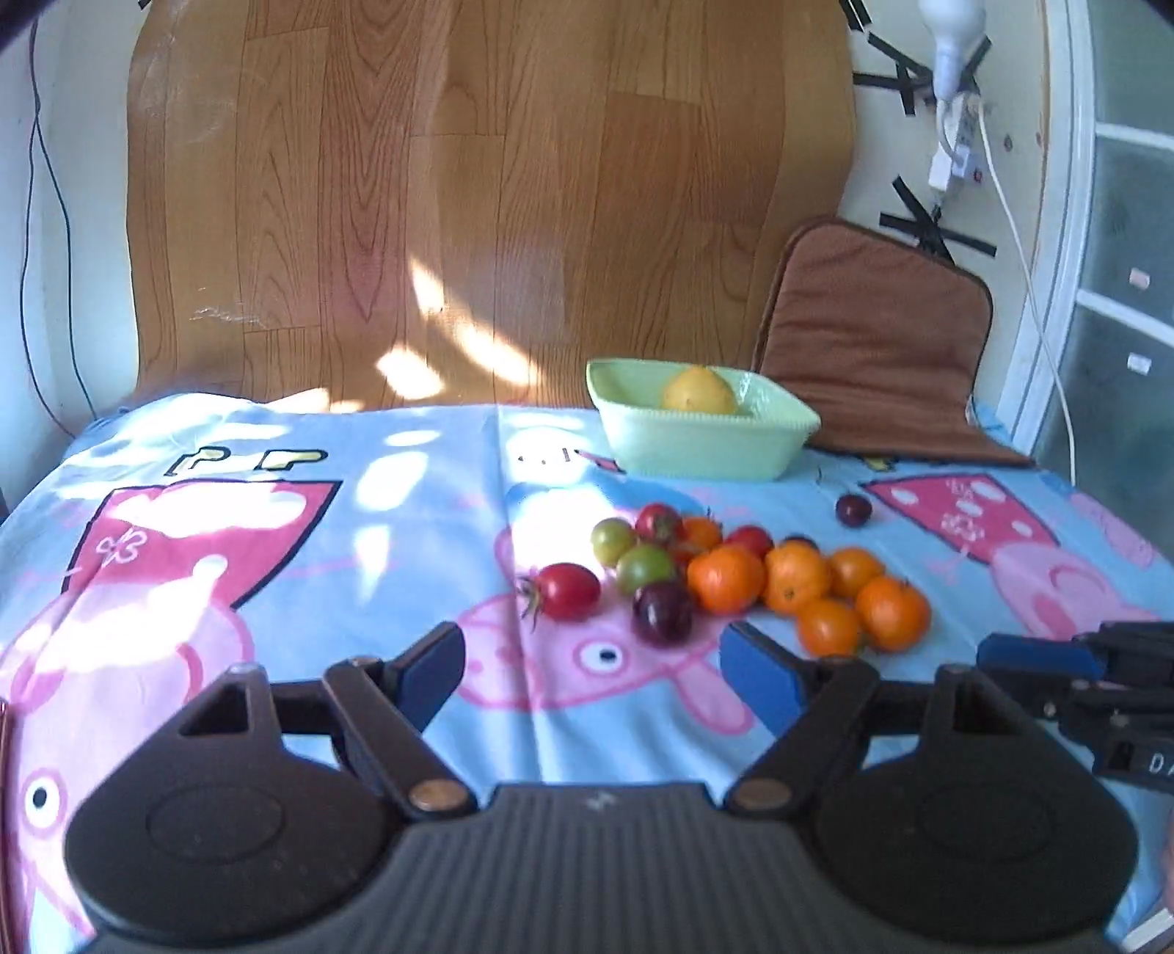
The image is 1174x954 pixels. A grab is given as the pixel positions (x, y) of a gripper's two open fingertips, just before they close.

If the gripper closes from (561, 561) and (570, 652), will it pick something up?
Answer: Yes

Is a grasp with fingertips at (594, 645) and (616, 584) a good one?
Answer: No

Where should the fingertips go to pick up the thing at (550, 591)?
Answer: [[509, 590], [613, 600]]

